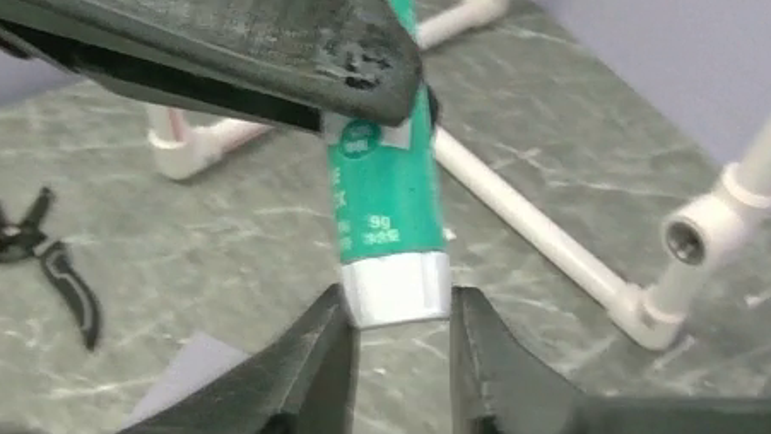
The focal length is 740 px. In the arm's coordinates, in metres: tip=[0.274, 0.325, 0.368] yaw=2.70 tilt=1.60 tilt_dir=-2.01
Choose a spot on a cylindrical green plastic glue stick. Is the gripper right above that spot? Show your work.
Cylindrical green plastic glue stick: pixel (383, 171)
Going straight down, the gripper lands at: (407, 304)
Gap right in the picture ≈ -0.005 m
Gap up in the picture ≈ 0.004 m
Picture right, in the arm's axes = (cos(yaw), sin(yaw)) = (cos(2.70), sin(2.70)) = (-0.904, 0.427)
Picture up, in the arm's axes = (-sin(yaw), cos(yaw)) = (-0.427, -0.904)
Move = gap right * picture right + gap up * picture up = -0.005 * (-0.904, 0.427) + 0.004 * (-0.427, -0.904) = (0.003, -0.006) m
Goal = tip + move = (0.274, 0.325) + (0.003, -0.006) = (0.277, 0.319) m
Length of the move = sqrt(0.003^2 + (-0.006)^2) = 0.007 m
Lined up (within 0.02 m)? 0.007 < 0.02, so yes
